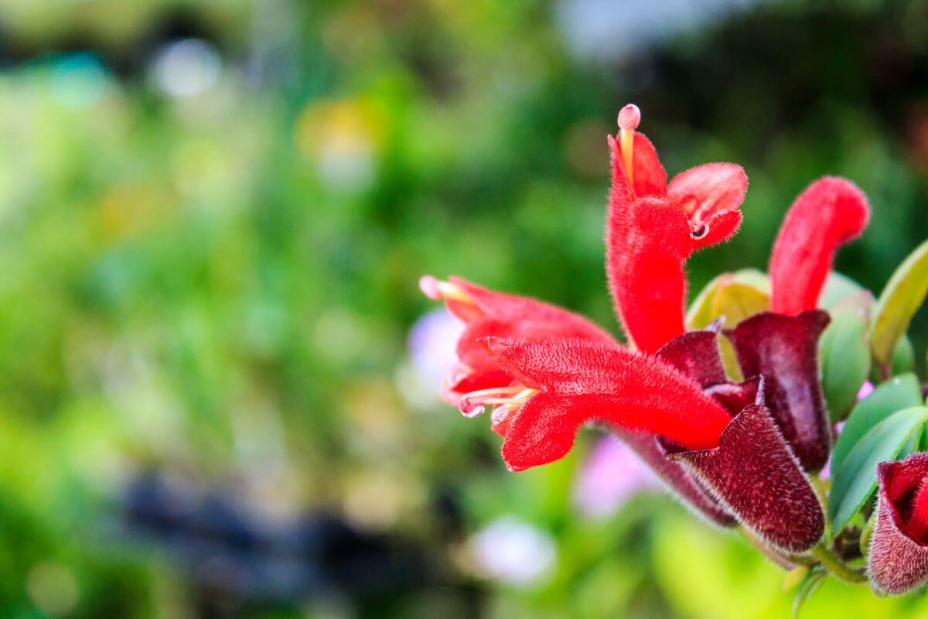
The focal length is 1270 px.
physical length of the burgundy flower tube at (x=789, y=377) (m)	0.021
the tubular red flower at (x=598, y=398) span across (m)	0.014
